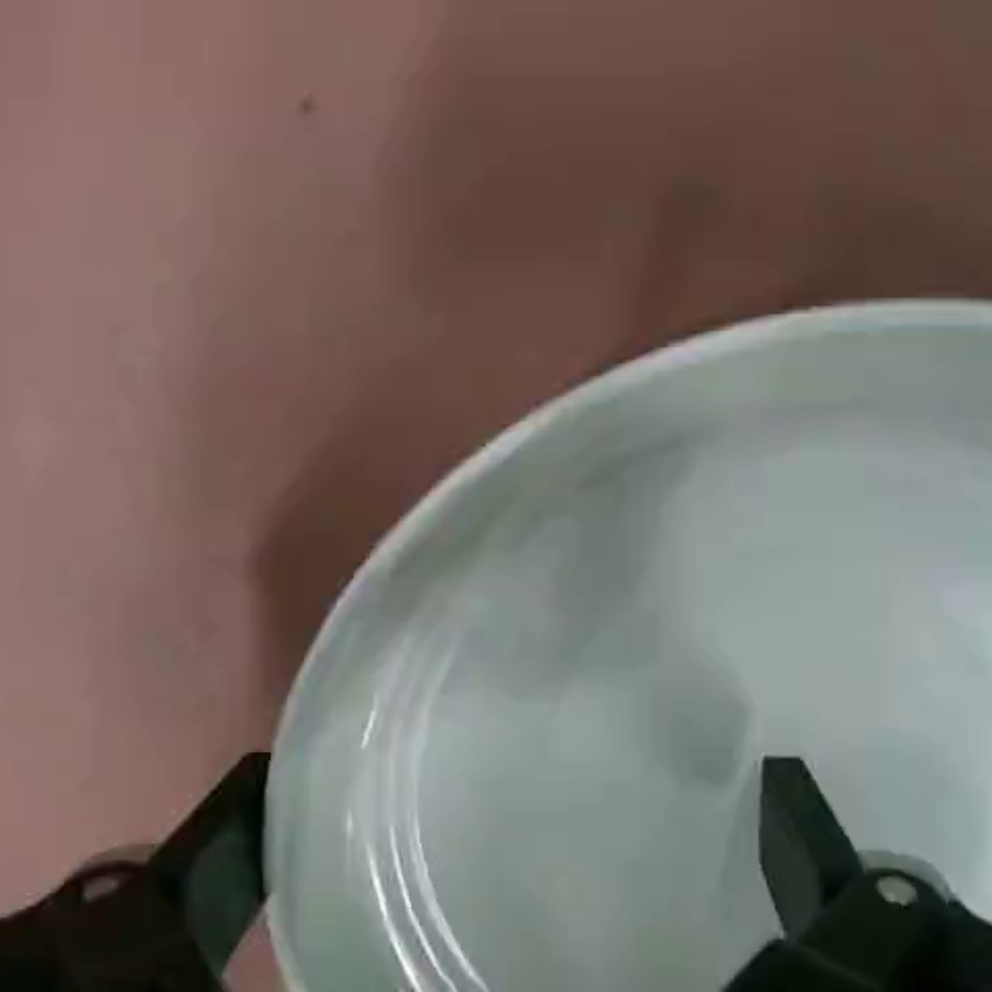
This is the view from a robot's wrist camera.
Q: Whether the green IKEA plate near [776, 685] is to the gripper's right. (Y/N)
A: Y.
